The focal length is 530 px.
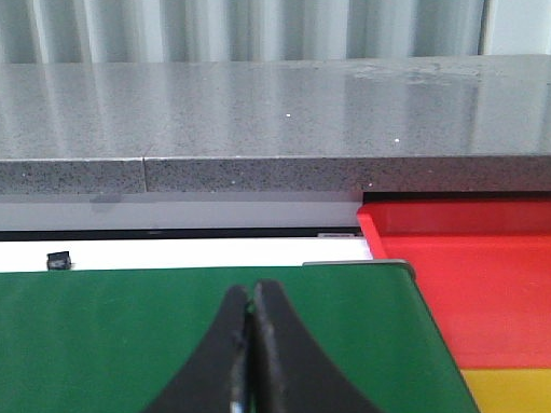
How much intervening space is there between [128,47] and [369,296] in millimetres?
803

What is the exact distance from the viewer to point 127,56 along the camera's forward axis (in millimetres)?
992

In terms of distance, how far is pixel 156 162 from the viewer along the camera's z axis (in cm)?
52.2

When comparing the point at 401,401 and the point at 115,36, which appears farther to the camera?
the point at 115,36

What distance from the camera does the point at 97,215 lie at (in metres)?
0.57

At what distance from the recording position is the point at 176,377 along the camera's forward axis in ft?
0.26

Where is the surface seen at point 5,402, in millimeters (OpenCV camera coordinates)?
(-135, 98, 267)

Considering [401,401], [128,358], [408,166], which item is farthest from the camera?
[408,166]

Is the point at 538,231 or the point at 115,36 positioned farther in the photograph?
the point at 115,36

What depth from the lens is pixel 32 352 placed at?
11.86 inches

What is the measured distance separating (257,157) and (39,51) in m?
0.68

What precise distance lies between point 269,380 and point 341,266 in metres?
0.31

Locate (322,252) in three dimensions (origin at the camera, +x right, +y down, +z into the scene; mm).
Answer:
(48, 47, 542)

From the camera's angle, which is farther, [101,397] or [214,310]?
[214,310]

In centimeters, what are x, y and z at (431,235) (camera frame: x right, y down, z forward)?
(16.1, 3.0, 56.0)

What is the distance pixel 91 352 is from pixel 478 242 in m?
0.40

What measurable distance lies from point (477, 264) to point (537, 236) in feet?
0.30

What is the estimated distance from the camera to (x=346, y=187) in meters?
0.54

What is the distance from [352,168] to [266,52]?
0.51 metres

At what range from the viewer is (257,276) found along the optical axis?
1.223ft

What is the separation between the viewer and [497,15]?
3.167 feet

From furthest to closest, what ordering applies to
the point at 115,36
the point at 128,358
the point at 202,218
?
the point at 115,36 → the point at 202,218 → the point at 128,358

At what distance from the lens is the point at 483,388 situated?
0.34 metres
